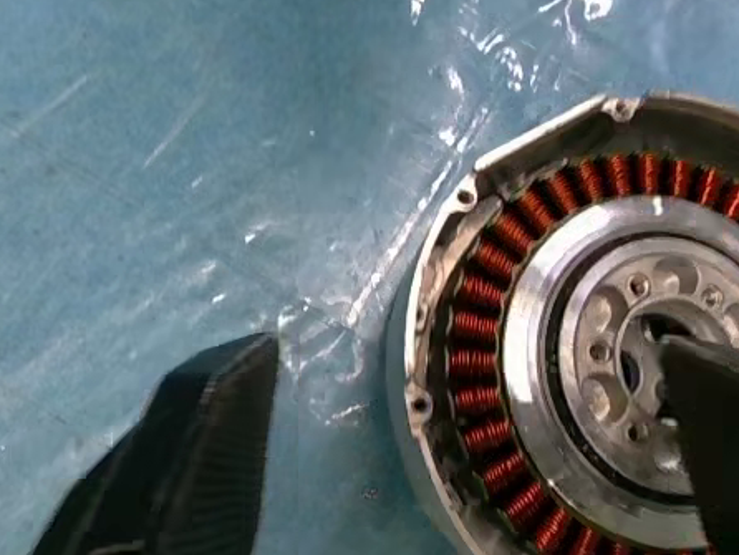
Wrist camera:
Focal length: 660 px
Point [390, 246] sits 137 millimeters from the camera.
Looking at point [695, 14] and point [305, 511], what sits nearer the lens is point [305, 511].
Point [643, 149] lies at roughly 124 millimeters from the camera.
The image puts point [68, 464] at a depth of 119 millimeters.
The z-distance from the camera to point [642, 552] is 104 millimeters.
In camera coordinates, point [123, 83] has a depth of 137 millimeters.
